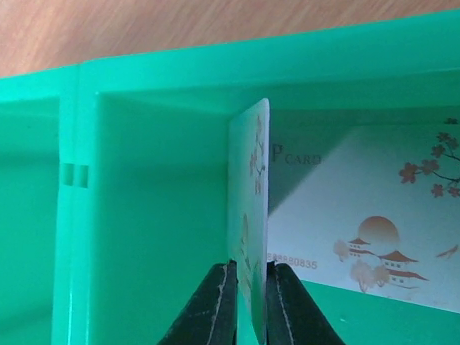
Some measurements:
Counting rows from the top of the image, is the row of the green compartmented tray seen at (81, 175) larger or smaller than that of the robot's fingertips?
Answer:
smaller
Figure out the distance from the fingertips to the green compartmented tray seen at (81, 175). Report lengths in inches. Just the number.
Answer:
2.3
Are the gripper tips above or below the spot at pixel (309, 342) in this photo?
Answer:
above
